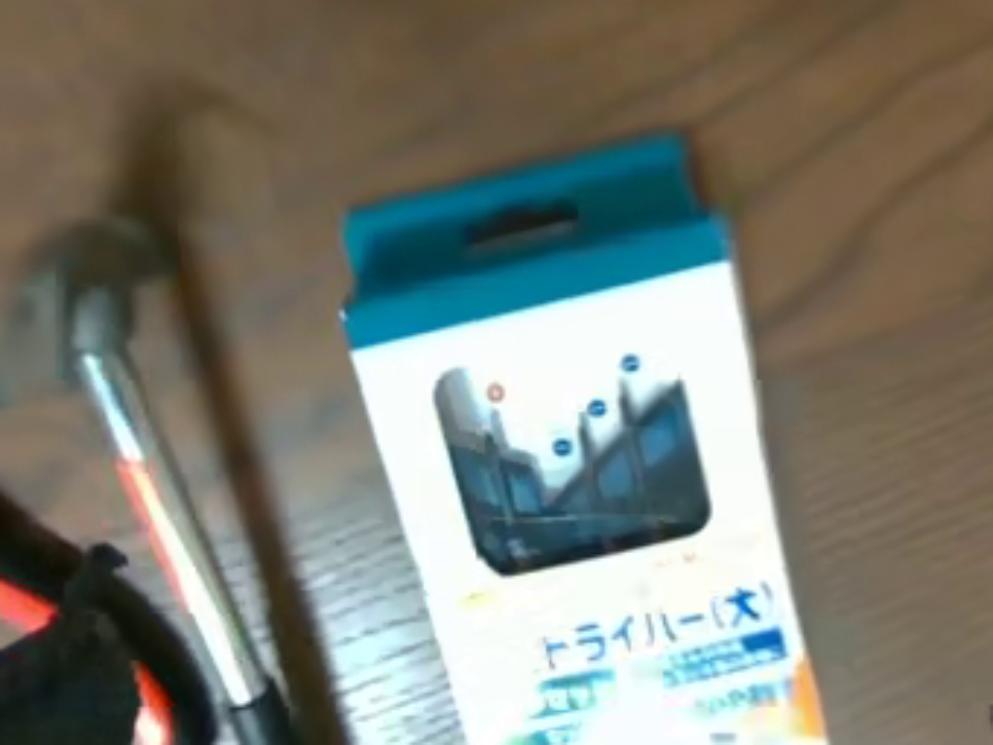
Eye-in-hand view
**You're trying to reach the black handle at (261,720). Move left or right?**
left

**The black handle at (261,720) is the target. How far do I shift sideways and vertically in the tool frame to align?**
left: 0.063m and down: 0.083m

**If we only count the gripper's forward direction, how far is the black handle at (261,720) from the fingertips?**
0.075m

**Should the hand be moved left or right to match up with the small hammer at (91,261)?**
left

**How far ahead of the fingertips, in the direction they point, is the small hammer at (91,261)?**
0.107m

